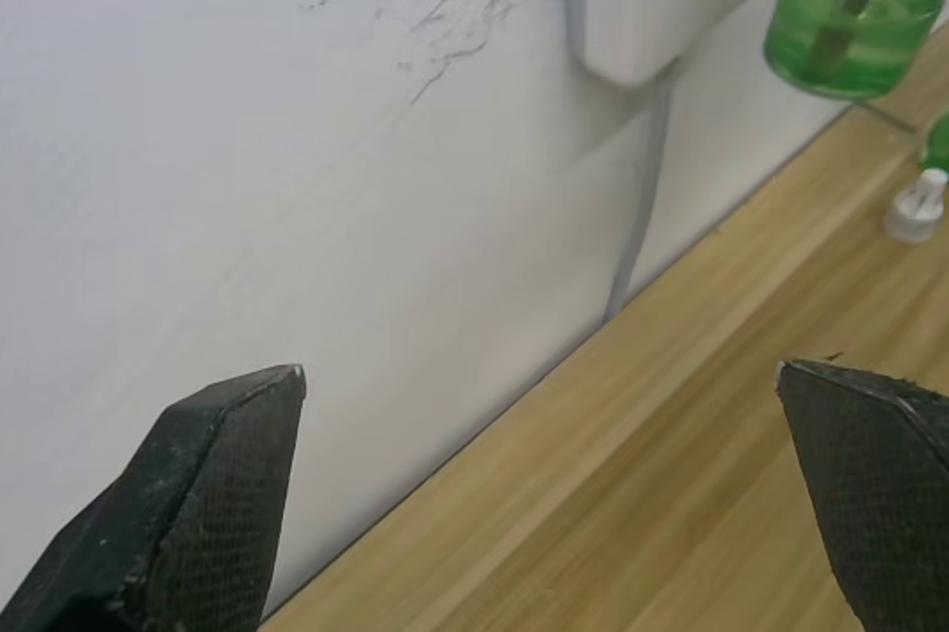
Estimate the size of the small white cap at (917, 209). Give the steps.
Real size: about 4.0 cm
Endpoints: (902, 239), (938, 169)
Size in pixels = sqrt((938 - 902)^2 + (239 - 169)^2) = 79 px
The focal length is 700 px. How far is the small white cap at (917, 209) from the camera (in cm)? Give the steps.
Depth = focal length * real size / size in pixels = 700 * 4.0 / 79 = 35.4 cm
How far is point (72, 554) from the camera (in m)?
0.060
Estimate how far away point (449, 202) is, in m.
0.251
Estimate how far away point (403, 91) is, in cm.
21.0
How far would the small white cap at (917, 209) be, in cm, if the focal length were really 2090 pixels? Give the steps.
Depth = focal length * real size / size in pixels = 2090 * 4.0 / 79 = 105.8 cm
